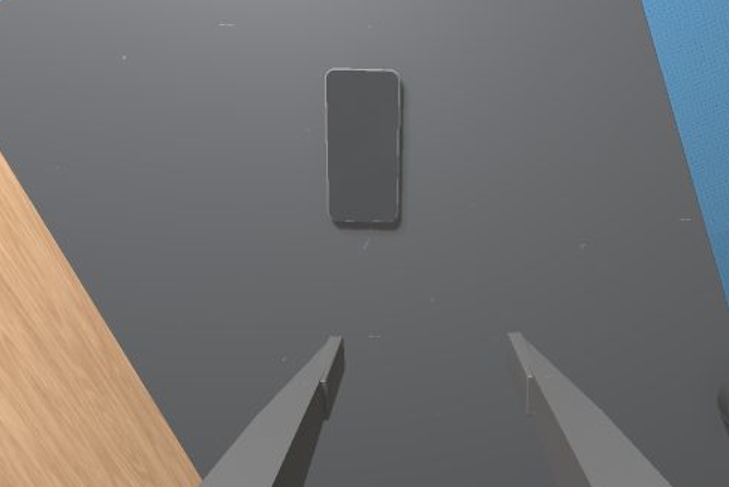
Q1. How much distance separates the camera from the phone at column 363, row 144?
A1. 0.402 m

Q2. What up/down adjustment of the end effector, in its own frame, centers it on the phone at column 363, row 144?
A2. 0.085 m up

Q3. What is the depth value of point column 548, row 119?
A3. 0.402 m

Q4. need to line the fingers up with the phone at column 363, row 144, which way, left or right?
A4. Left

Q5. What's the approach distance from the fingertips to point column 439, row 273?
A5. 0.261 m

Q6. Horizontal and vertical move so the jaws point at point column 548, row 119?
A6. 0.130 m right, 0.111 m up

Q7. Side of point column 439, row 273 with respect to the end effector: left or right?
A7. Right

